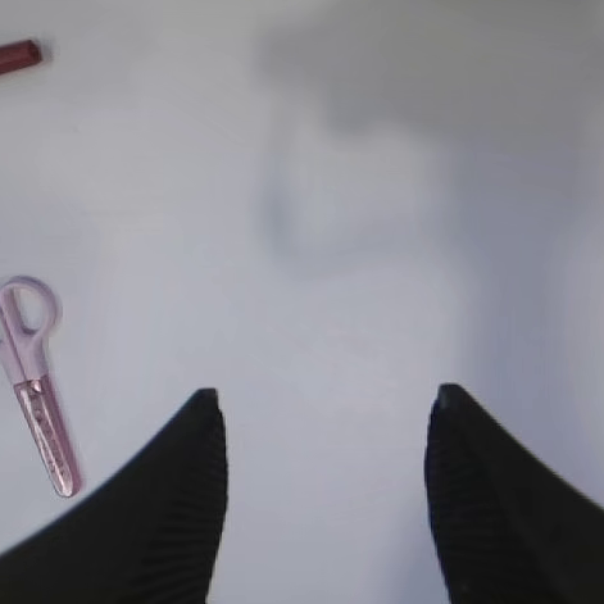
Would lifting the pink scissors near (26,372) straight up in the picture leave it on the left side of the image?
yes

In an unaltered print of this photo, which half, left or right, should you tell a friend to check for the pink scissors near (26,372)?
left

